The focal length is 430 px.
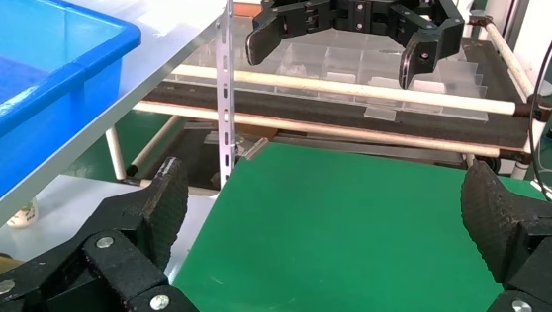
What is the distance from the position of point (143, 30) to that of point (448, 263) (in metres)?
0.516

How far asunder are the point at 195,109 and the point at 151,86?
62.4cm

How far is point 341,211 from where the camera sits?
68.9cm

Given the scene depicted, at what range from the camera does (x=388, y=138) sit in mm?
985

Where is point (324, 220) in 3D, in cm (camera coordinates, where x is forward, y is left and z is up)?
(67.1, -7.8, -10.1)

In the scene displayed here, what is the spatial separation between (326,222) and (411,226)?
0.131m

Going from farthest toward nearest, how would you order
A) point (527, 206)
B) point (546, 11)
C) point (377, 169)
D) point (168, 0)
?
1. point (546, 11)
2. point (377, 169)
3. point (168, 0)
4. point (527, 206)

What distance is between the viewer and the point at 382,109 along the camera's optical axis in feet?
3.412

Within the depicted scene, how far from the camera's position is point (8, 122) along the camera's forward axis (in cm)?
25.3

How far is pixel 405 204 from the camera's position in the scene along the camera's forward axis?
0.701m

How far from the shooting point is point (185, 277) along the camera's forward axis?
0.576 metres

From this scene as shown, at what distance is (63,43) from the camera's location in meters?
0.397

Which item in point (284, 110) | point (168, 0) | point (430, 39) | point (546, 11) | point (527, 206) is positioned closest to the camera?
point (527, 206)

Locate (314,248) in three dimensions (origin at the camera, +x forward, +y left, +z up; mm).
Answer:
(622, -56, -134)

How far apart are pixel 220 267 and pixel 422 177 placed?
40.0 centimetres

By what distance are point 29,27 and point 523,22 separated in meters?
1.625

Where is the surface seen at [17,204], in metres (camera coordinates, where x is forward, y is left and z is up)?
(0.291, 0.168, -0.032)

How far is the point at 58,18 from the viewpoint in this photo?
0.384 metres

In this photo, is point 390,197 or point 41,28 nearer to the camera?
point 41,28

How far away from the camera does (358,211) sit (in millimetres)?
689

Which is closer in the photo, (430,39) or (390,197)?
(430,39)

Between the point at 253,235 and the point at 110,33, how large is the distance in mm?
362

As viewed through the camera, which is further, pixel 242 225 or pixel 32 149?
pixel 242 225
